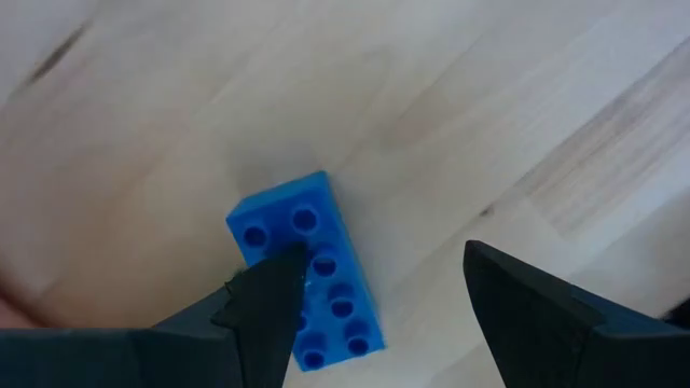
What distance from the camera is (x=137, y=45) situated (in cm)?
11.4

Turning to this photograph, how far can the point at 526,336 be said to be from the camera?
0.068 meters

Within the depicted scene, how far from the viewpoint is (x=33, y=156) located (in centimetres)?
12.4

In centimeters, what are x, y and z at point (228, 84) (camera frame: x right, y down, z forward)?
(-4.2, -3.9, 12.0)

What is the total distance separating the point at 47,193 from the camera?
12.8cm

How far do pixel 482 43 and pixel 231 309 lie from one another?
4.55 inches

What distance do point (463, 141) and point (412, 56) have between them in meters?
0.037

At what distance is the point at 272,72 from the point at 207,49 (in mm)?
22

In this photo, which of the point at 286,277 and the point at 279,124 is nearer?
the point at 286,277

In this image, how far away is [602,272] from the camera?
0.513 ft

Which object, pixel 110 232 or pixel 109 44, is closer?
pixel 109 44

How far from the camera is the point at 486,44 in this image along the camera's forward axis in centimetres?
12.1

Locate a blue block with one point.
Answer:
(309, 274)

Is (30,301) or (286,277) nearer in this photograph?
(286,277)

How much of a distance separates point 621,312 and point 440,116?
0.084 metres

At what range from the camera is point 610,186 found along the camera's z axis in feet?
0.467

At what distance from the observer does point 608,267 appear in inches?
6.13

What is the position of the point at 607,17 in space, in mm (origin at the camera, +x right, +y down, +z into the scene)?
(90, -63, 120)
